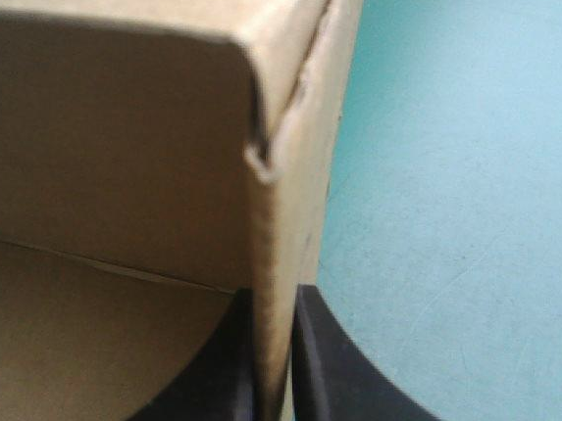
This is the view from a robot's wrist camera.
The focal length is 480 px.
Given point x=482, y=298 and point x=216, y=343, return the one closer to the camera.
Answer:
point x=216, y=343
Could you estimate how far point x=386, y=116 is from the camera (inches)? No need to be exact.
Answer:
about 13 inches
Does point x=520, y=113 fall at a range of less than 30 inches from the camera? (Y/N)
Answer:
Y
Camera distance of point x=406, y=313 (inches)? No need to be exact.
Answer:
about 10 inches
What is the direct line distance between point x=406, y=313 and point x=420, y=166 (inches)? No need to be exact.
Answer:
about 4 inches
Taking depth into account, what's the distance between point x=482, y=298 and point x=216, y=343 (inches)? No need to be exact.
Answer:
about 8 inches
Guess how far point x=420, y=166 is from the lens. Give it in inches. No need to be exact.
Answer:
about 12 inches
